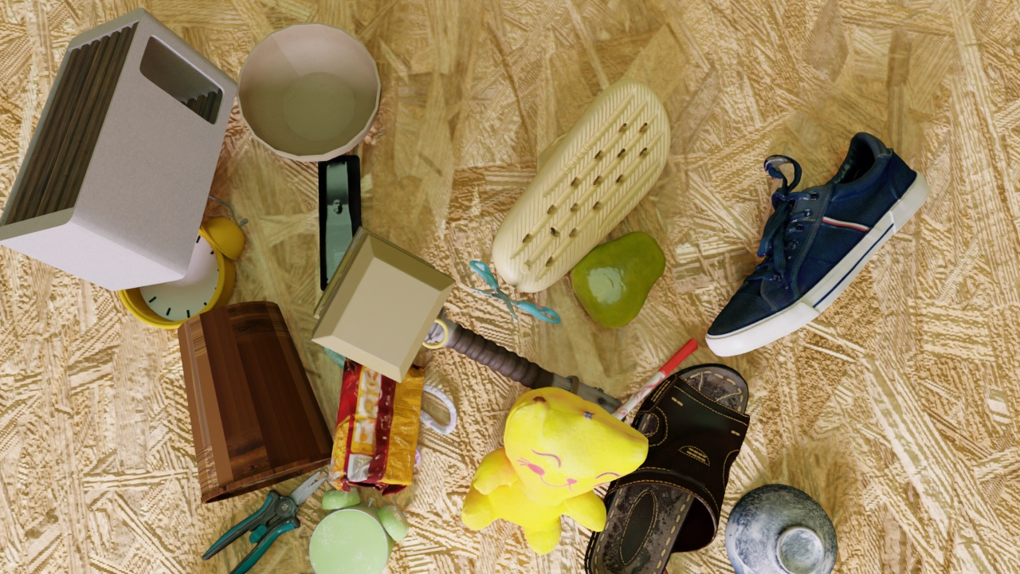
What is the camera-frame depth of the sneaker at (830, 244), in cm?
76.2
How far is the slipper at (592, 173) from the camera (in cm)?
77.5
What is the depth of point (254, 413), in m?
0.658
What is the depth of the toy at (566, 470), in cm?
69.7
